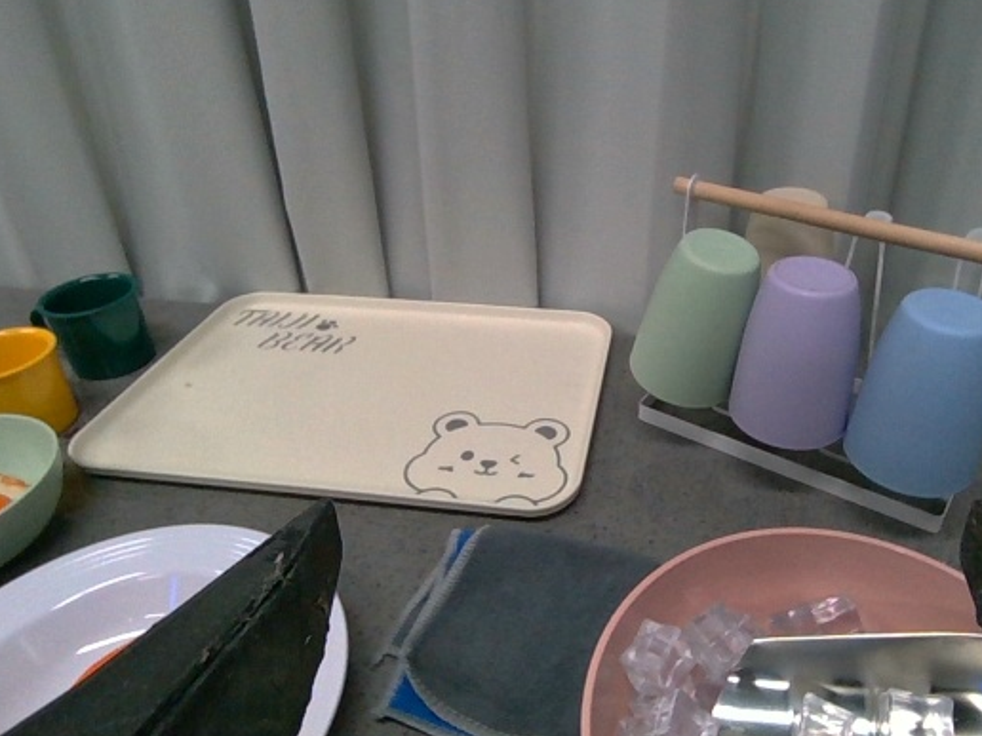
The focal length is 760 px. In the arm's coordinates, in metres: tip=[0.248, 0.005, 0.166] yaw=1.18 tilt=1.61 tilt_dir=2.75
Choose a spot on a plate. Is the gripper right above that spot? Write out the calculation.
Plate: pixel (33, 636)
Going straight down, the gripper lands: below the picture
Offset right in the picture ≈ -0.293 m
Offset up in the picture ≈ 0.196 m
Picture right, in the arm's axes = (cos(yaw), sin(yaw)) = (cos(1.18), sin(1.18)) = (0.381, 0.925)
Picture up, in the arm's axes = (-sin(yaw), cos(yaw)) = (-0.925, 0.381)
Move = offset right × picture right + offset up × picture up = -0.293 × (0.381, 0.925) + 0.196 × (-0.925, 0.381) = (-0.293, -0.196) m
New position = tip + move = (0.248, 0.005) + (-0.293, -0.196) = (-0.045, -0.191) m
Length of the move = √((-0.293)² + (-0.196)²) = 0.353 m
Lined up (within 0.02 m)? 0.353 ≥ 0.02, so no
